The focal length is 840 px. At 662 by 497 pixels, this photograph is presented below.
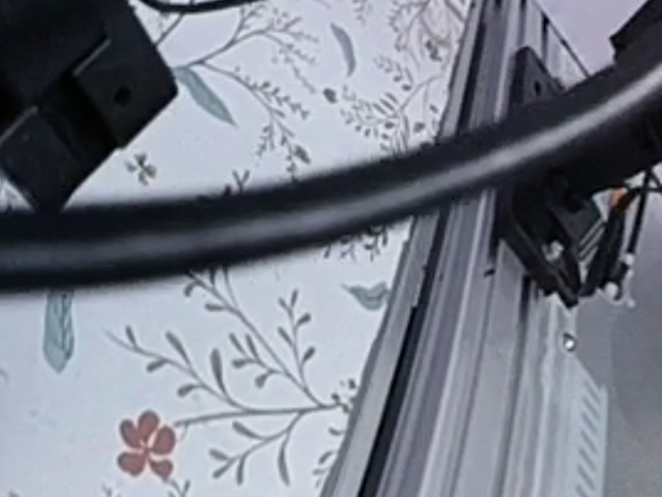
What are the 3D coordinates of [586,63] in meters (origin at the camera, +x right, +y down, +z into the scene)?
(0.219, -0.152, 0.681)

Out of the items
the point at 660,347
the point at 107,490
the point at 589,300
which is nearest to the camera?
the point at 107,490

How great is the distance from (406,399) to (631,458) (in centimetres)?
19.7

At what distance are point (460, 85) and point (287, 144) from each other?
182mm

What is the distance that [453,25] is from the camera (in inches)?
18.91

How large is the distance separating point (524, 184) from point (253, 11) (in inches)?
7.26

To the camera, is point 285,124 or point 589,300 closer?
point 285,124

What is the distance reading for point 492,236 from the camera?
402 millimetres

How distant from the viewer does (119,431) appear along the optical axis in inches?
7.73

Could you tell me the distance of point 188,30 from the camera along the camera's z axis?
280 mm

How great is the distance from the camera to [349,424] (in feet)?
0.867

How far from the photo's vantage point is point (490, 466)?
0.319m

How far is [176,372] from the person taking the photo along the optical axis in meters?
0.217

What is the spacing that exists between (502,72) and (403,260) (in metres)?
0.223

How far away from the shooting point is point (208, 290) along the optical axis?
0.784 ft

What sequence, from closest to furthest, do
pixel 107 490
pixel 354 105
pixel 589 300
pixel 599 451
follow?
1. pixel 107 490
2. pixel 354 105
3. pixel 599 451
4. pixel 589 300

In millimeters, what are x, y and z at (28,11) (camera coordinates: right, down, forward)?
(-38, -30, 99)

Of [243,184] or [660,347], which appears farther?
[660,347]

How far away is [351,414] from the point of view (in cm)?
26.8

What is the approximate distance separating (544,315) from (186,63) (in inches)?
8.94

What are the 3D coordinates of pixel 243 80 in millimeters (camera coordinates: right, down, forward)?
(-31, -60, 293)

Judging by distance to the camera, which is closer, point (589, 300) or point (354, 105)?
point (354, 105)

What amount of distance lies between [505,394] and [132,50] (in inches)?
10.77
